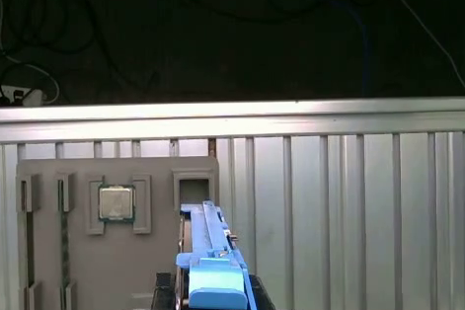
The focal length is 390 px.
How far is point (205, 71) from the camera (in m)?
1.245
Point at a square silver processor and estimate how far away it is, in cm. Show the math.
Position in the image: (115, 198)
Endpoints: (99, 203), (133, 203)
Apparent span = 133 − 99 = 34 px
Actual span ≈ 3.4 cm
Distance from the camera = focal length × actual span ÷ apparent span = 390 × 3.4 ÷ 34 = 39.0 cm
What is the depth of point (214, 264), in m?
0.143
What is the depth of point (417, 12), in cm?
127.6
